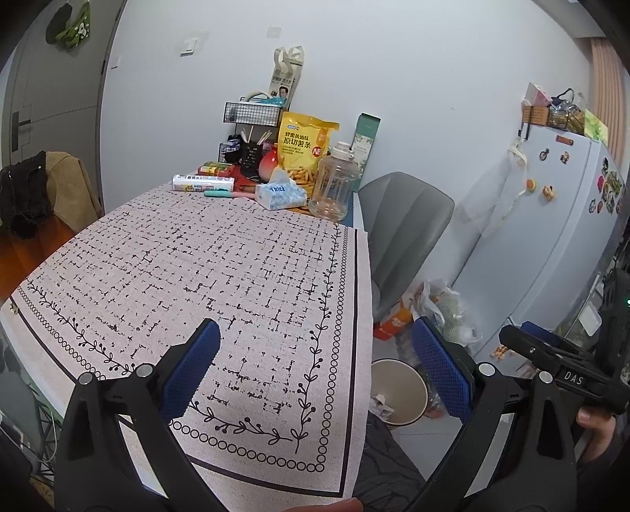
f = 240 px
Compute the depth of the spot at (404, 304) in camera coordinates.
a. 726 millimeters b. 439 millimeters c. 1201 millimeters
c.

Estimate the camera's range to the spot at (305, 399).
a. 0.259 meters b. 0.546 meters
a.

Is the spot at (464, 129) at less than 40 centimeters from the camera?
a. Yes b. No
b.

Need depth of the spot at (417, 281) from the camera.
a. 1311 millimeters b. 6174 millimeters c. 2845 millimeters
a.

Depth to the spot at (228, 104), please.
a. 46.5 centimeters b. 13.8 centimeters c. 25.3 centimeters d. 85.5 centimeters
d.

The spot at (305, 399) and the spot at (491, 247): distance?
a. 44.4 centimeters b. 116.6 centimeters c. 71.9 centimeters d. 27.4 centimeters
b.

